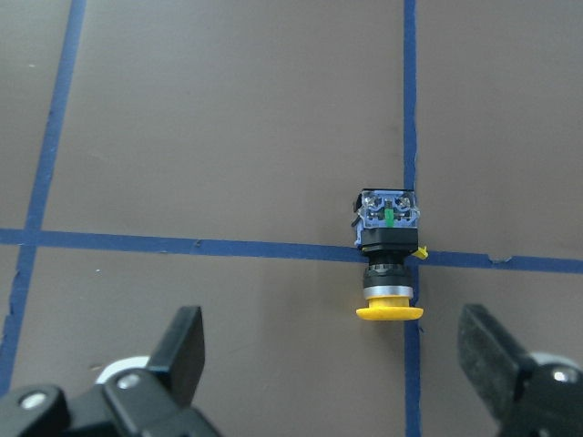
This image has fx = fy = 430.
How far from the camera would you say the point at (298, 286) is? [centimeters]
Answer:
About 27.0 cm.
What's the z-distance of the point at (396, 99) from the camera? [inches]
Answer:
About 12.1 in.
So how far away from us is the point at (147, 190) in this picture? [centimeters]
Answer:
About 27.4 cm.
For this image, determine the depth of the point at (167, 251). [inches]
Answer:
About 10.5 in.
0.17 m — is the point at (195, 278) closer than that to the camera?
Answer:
Nope.
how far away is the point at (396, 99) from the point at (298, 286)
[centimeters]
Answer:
About 15.1 cm.
